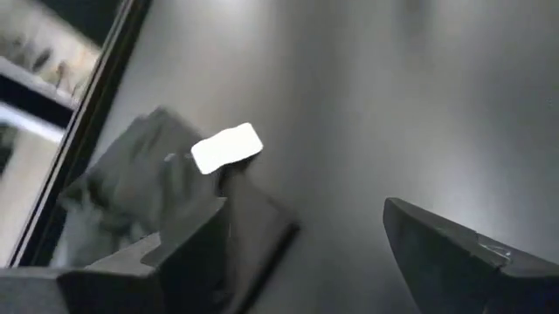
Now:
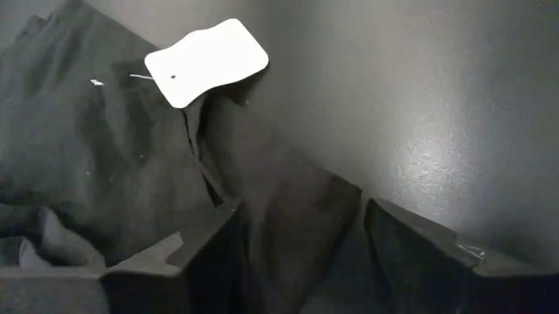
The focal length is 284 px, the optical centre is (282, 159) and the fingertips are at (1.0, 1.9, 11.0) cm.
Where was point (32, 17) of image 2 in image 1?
[136, 119]
